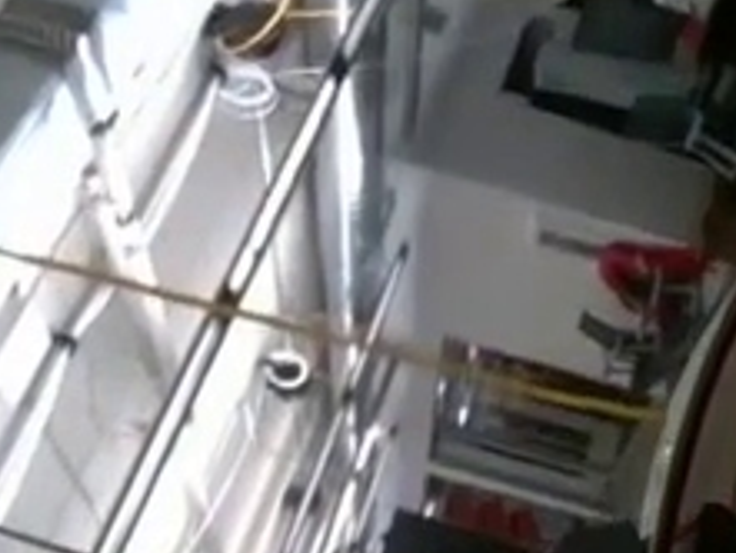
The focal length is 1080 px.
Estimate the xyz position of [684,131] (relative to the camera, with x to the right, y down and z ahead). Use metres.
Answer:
(1.787, -0.818, 5.946)

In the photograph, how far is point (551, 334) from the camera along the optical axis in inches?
253.62

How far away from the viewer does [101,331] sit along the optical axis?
14.798 ft

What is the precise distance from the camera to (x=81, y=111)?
12.738 feet

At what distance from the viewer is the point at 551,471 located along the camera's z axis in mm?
5408

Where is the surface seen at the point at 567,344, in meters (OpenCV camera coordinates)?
(1.221, 0.415, 6.438)

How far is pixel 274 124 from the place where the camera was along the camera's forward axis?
5361 mm

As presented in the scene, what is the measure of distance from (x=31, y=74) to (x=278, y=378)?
2.142 meters

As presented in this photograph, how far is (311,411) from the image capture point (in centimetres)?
539.4

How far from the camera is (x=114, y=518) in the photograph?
4.560m

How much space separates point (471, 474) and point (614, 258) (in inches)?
65.69

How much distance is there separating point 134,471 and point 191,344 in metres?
0.602

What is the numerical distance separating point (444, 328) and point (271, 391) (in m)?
1.530

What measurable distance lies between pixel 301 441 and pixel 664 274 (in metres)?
2.419

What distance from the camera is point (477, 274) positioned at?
254.29 inches

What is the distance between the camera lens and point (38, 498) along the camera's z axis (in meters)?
4.336

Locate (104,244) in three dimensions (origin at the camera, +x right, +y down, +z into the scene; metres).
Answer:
(-1.005, -0.114, 4.464)

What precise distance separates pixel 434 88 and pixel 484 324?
1.425m
